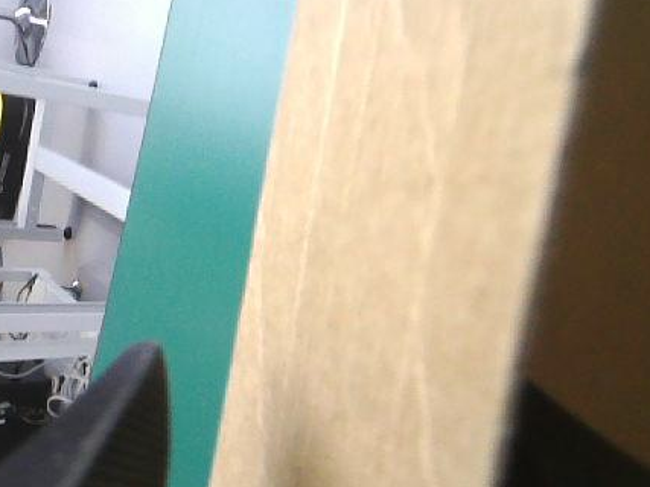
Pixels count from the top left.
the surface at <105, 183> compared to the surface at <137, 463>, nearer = surface at <137, 463>
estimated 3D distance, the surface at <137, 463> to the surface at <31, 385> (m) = 2.35
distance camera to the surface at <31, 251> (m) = 2.48
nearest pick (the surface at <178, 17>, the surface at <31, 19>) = surface at <178, 17>
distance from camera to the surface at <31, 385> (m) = 2.26
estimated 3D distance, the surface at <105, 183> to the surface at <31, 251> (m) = 0.63
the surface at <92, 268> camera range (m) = 2.14
